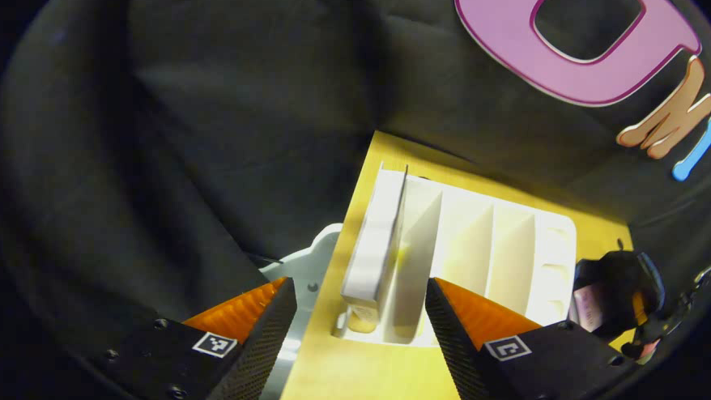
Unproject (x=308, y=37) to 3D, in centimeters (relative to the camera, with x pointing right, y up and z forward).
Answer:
(-7.0, 25.4, 29.2)

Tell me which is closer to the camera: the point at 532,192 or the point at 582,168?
the point at 582,168

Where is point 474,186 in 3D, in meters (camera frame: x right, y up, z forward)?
(0.296, 0.033, 0.601)

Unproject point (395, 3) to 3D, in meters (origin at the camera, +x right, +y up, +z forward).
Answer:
(0.049, 0.286, 0.241)

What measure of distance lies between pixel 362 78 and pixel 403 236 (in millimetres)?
321

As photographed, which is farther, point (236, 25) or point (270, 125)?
point (270, 125)

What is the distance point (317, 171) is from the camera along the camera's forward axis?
623 millimetres

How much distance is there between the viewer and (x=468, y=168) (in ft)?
2.02

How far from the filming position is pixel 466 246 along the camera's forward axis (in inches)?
15.52

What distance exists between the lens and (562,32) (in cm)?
17.9

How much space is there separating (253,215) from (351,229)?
27.1 centimetres

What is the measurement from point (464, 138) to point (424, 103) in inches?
5.14

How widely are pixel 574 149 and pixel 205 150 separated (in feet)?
2.27

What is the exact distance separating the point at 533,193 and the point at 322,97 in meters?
0.62

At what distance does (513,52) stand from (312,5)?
0.923 ft

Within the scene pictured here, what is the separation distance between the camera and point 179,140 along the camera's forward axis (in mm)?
319

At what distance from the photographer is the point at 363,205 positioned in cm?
53.2

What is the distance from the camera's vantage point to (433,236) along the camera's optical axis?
31.6 cm

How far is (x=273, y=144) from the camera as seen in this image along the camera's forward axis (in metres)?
0.45

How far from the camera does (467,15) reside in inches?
9.02

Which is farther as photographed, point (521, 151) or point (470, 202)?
point (521, 151)

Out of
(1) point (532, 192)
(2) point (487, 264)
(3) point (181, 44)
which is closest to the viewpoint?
(3) point (181, 44)

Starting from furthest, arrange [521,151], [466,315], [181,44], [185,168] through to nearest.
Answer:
[521,151], [185,168], [181,44], [466,315]
